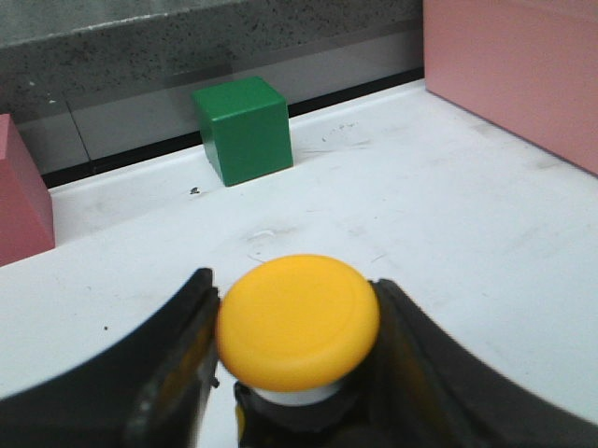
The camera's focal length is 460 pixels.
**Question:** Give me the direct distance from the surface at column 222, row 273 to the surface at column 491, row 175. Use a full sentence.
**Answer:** Taking depth into account, the surface at column 222, row 273 and the surface at column 491, row 175 are 170 millimeters apart.

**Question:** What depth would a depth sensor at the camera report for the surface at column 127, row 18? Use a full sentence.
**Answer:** Looking through the camera, the surface at column 127, row 18 is about 284 millimeters away.

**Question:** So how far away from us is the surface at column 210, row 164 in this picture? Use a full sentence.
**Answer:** The surface at column 210, row 164 has a depth from the camera of 320 millimeters.

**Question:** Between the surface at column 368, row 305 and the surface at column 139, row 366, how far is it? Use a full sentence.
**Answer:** The distance separating the surface at column 139, row 366 and the surface at column 368, row 305 is roughly 52 millimeters.

